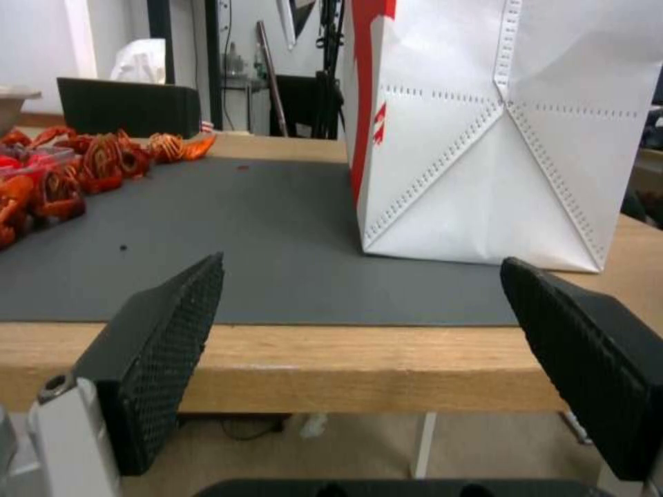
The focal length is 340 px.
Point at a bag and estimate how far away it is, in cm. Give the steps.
Location: (496, 138)
Endpoints: (369, 123), (640, 137)
Size in pixels = √((640 - 369)² + (137 - 123)²) = 271 px
Actual size ≈ 19.5 cm
Distance from the camera = focal length · actual size / size in pixels = 340 · 19.5 / 271 = 24.5 cm
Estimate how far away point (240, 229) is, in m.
0.30
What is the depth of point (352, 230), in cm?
30.8
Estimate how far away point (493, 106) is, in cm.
23.5
